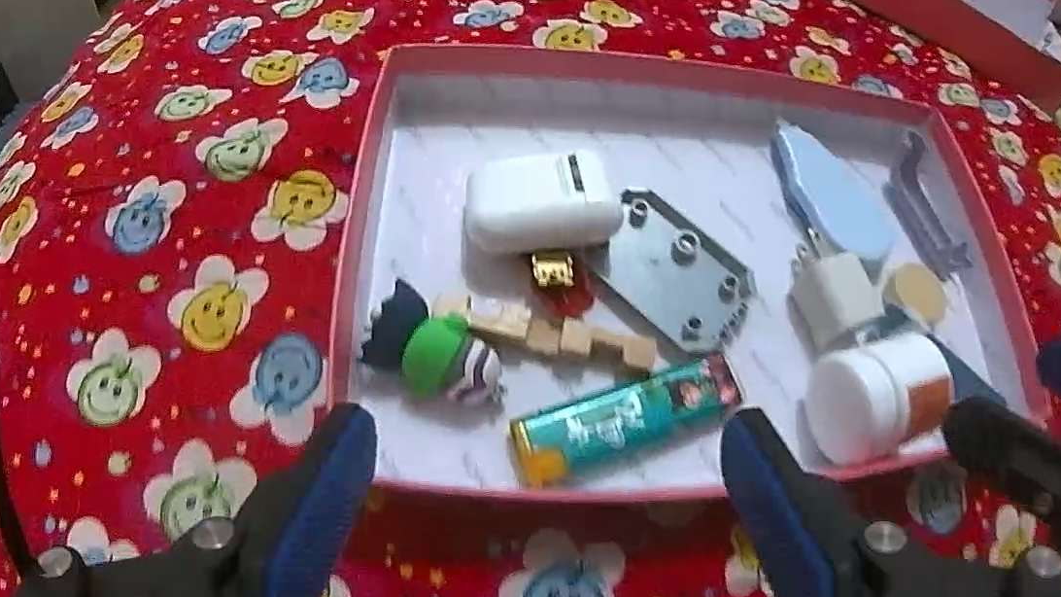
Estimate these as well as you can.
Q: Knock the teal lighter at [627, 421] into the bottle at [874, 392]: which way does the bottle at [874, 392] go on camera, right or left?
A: Right
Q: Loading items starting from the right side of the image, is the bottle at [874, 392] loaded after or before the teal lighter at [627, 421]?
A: Before
